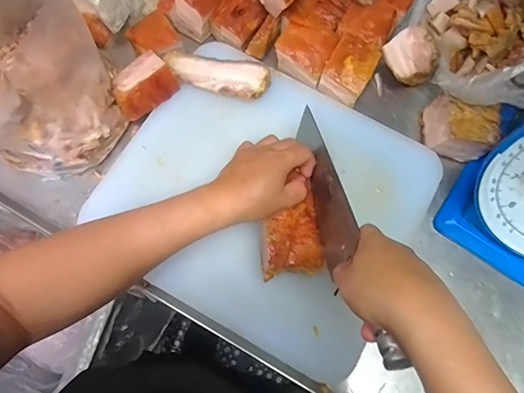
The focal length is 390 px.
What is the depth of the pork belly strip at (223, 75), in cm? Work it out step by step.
Opposite edges: (164, 60), (270, 74)
Physical size ≈ 14.9 cm
Size in the image = √((270 − 164)² + (74 − 60)²) = 107 px
Depth = focal length × physical size / size in the image = 390 × 14.9 / 107 = 54.3 cm
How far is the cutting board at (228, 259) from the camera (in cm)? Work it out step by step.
Opposite edges: (84, 203), (364, 345)
Physical size ≈ 42.6 cm
Size in the image = √((364 − 84)² + (345 − 203)²) = 314 px
Depth = focal length × physical size / size in the image = 390 × 42.6 / 314 = 52.9 cm
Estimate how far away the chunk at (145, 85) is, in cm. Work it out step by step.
Opposite edges: (117, 103), (168, 66)
Physical size ≈ 8.7 cm
Size in the image = √((168 − 117)² + (103 − 66)²) = 63 px
Depth = focal length × physical size / size in the image = 390 × 8.7 / 63 = 53.9 cm
